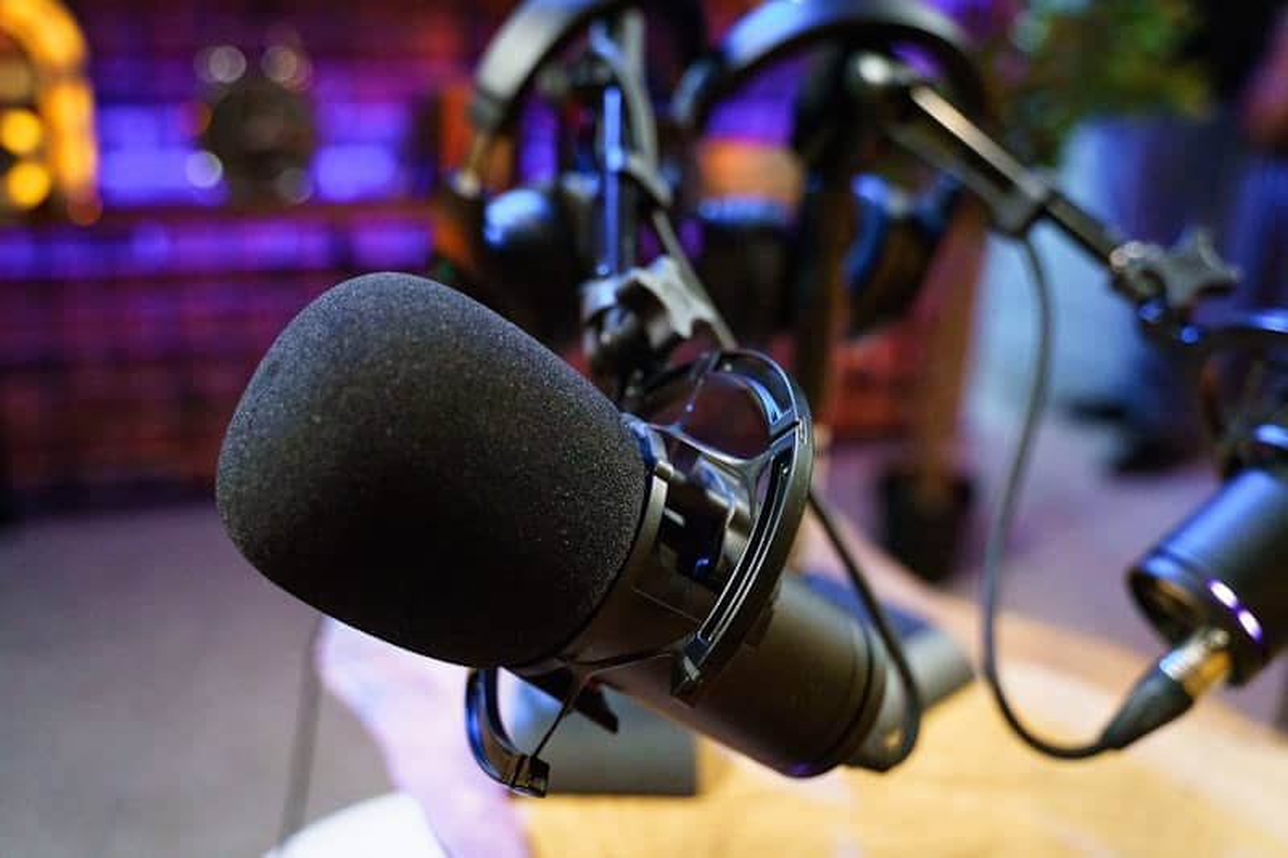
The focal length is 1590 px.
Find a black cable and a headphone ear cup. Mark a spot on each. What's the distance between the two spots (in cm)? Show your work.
Black cable: pixel (1008, 514), depth ≈ 71.1 cm
Headphone ear cup: pixel (892, 248), depth ≈ 78.4 cm
Difference across the image ≈ 13.3 cm
Depth difference = 78.4 - 71.1 = 7.3 cm
Distance = √(difference across the image² + depth difference²) = √(13.3² + 7.3²) = 15.2 cm
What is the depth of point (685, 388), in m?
0.558
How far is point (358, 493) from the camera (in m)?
0.464
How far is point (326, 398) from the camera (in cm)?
46.8
